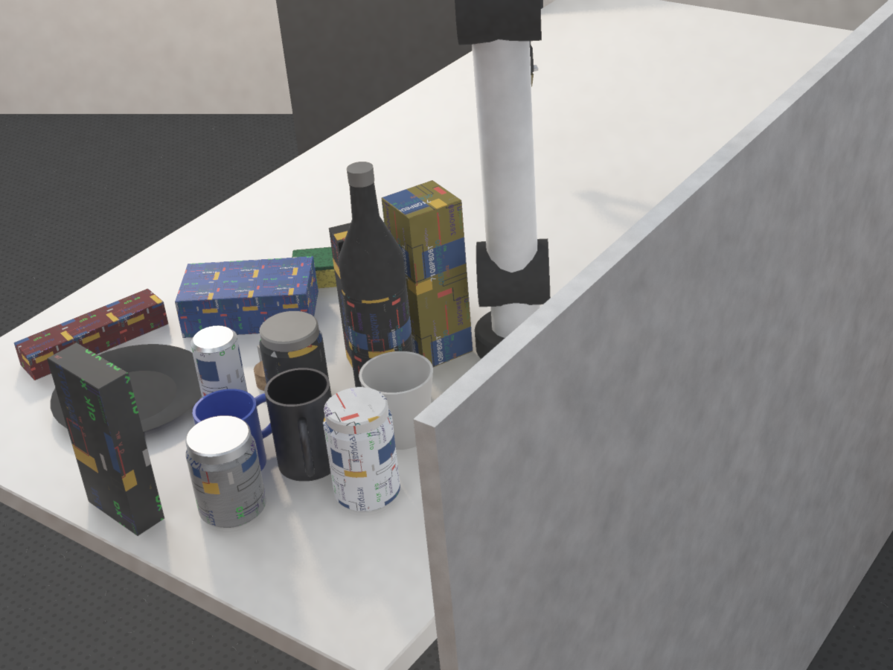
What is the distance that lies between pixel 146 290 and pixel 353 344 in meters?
0.380

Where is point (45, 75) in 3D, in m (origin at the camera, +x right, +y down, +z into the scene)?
(-1.293, -0.835, 4.279)

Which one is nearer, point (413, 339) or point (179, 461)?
point (179, 461)

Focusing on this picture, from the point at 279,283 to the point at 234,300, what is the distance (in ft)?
0.212

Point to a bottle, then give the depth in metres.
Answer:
(372, 277), 1.512 metres

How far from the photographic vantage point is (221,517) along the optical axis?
1.429 metres

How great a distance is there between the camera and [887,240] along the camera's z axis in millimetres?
1871

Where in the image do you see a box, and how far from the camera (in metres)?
(433, 268), 1.598 metres

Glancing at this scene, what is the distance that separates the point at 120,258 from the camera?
138.11 inches

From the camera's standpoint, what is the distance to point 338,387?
5.412 feet

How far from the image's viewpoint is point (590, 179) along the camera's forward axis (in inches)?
81.28

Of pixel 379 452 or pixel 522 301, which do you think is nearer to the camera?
pixel 379 452

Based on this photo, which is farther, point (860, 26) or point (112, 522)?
point (860, 26)

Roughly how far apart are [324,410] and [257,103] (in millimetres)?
2959

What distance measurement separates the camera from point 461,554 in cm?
108.2

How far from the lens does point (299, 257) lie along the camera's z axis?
181.0cm

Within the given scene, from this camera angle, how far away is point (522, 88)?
1437 mm

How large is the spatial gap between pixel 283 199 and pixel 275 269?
323 mm

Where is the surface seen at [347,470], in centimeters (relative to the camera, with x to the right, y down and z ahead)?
(-10.5, 14.4, 141.4)
